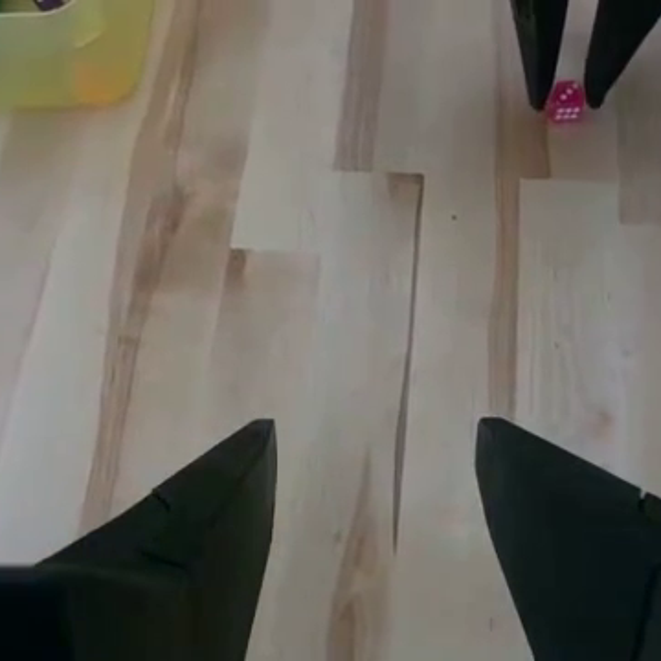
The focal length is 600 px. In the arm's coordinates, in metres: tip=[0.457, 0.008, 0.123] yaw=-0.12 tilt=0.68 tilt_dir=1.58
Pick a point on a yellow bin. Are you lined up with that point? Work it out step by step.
Yellow bin: at (57, 57)
Spot straight below the gripper: (388, 492)
Error right in the image ≈ -0.145 m
Error up in the image ≈ 0.193 m
Image right, in the arm's axes = (cos(yaw), sin(yaw)) = (cos(-0.12), sin(-0.12)) = (0.993, -0.120)
Image up, in the arm's axes = (-sin(yaw), cos(yaw)) = (0.120, 0.993)
Move = error right × image right + error up × image up = -0.145 × (0.993, -0.120) + 0.193 × (0.120, 0.993) = (-0.121, 0.209) m
Target = tip + move = (0.457, 0.008) + (-0.121, 0.209) = (0.336, 0.217) m
Distance to move = √((-0.121)² + 0.209²) = 0.241 m
Lined up (within 0.02 m)? 0.241 ≥ 0.02, so no
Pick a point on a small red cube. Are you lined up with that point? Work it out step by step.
Small red cube: at (568, 100)
Spot straight below the gripper: (388, 492)
Error right in the image ≈ 0.090 m
Error up in the image ≈ 0.176 m
Image right, in the arm's axes = (cos(yaw), sin(yaw)) = (cos(-0.12), sin(-0.12)) = (0.993, -0.120)
Image up, in the arm's axes = (-sin(yaw), cos(yaw)) = (0.120, 0.993)
Move = error right × image right + error up × image up = 0.090 × (0.993, -0.120) + 0.176 × (0.120, 0.993) = (0.110, 0.164) m
Target = tip + move = (0.457, 0.008) + (0.110, 0.164) = (0.567, 0.172) m
Distance to move = √(0.110² + 0.164²) = 0.197 m
Lined up (within 0.02 m)? 0.197 ≥ 0.02, so no
